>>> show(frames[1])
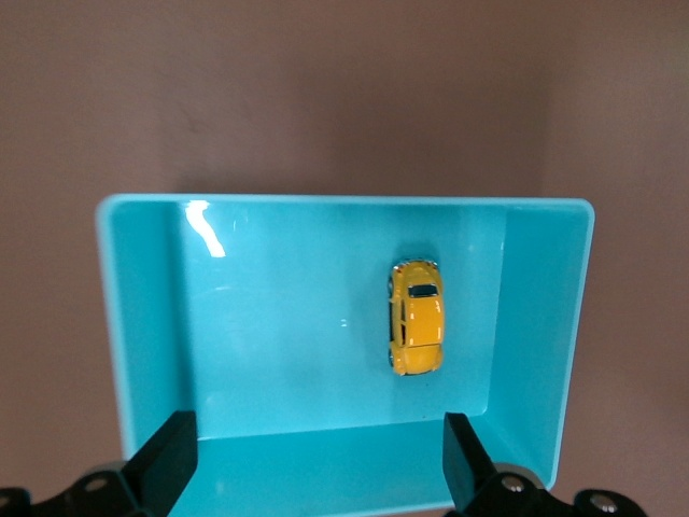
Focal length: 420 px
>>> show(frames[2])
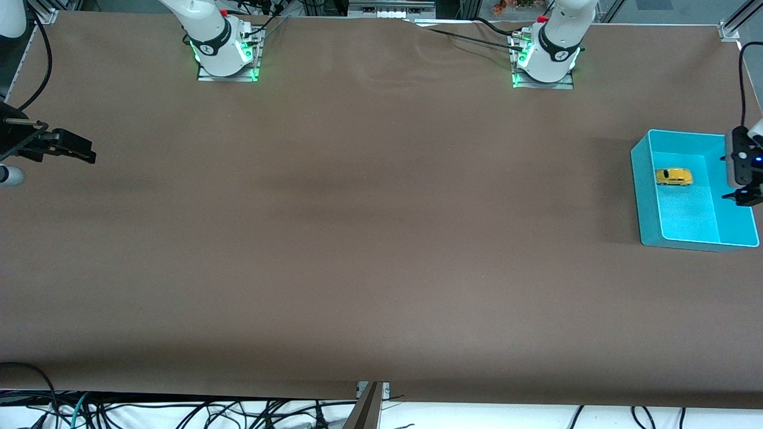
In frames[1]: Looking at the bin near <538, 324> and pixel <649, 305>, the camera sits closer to the bin near <538, 324>.
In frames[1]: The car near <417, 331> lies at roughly thirty-four centimetres from the camera.
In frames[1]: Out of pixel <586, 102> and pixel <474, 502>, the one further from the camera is pixel <586, 102>.
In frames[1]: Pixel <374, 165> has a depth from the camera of thirty-five centimetres.
